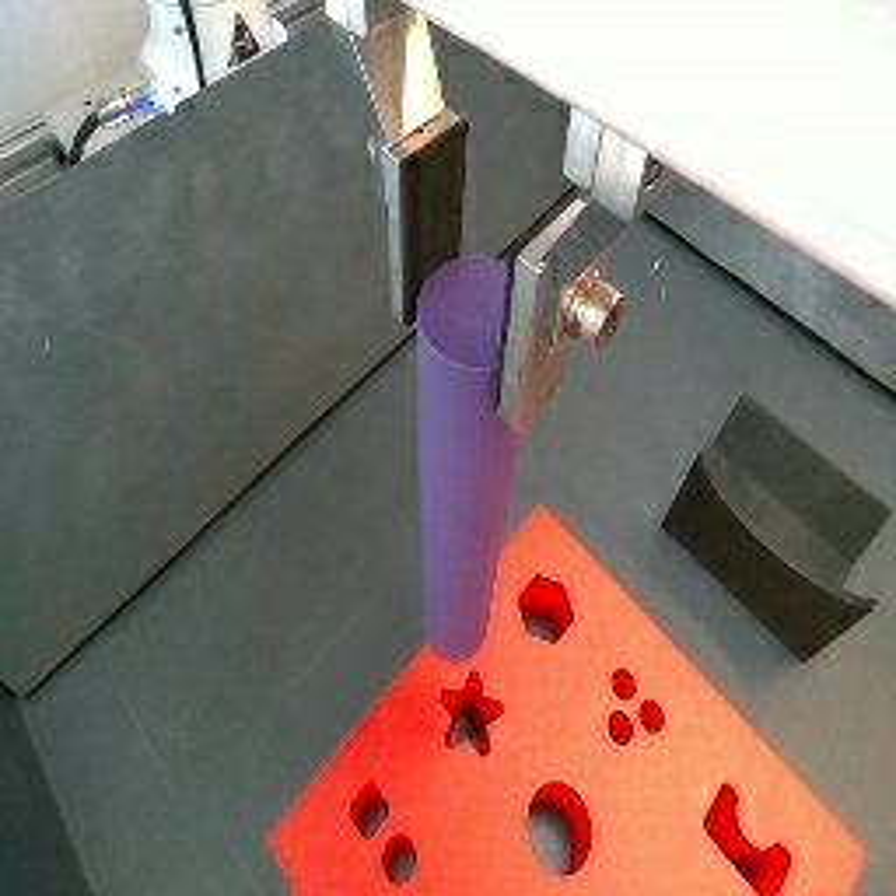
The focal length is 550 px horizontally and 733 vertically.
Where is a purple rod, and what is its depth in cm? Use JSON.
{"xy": [467, 456], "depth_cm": 16.8}
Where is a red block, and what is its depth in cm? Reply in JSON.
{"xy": [575, 705], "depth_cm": 32.2}
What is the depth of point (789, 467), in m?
0.426
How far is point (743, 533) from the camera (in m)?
0.368
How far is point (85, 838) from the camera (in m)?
0.336
